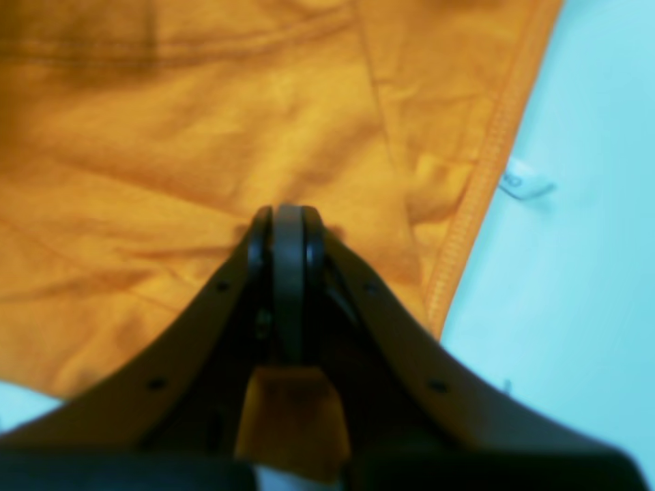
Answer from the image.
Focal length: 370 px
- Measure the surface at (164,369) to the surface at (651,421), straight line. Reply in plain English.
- The surface at (651,421) lies at a distance from the surface at (164,369) of about 21.0 cm.
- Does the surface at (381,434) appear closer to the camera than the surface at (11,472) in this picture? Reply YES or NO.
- NO
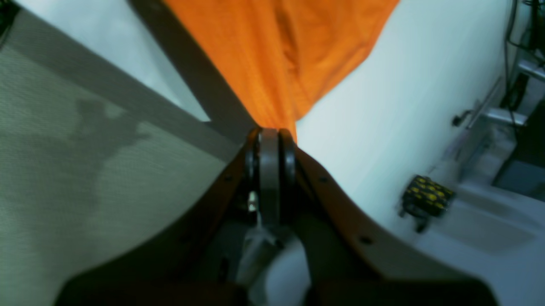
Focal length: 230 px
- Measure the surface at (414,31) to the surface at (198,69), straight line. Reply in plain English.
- The surface at (198,69) lies at a distance from the surface at (414,31) of about 29.3 cm.
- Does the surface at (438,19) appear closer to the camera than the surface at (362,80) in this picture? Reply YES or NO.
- NO
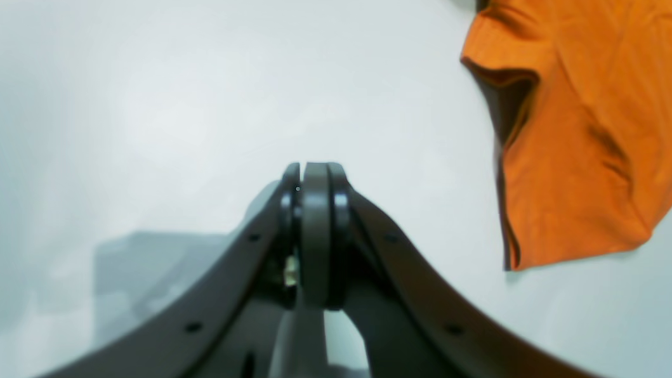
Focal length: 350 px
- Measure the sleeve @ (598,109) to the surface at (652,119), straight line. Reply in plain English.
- The surface at (652,119) lies at a distance from the sleeve @ (598,109) of about 6.9 cm.
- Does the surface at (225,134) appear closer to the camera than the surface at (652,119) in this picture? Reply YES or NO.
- YES
